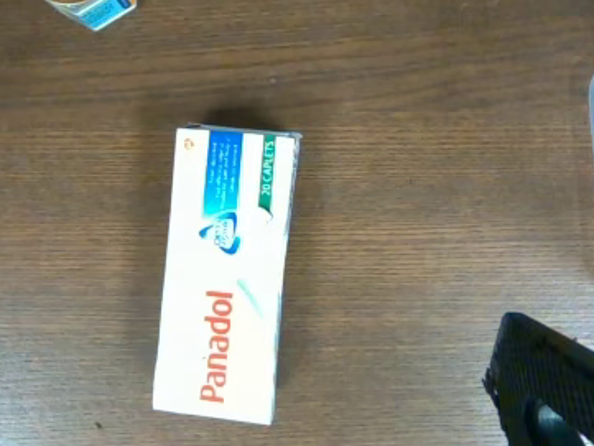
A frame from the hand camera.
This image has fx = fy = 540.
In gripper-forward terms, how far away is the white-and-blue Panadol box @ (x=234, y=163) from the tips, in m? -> around 0.128 m
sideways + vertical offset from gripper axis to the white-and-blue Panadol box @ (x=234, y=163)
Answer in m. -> 0.001 m left; 0.028 m down
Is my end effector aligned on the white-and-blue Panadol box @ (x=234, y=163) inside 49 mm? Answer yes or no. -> yes
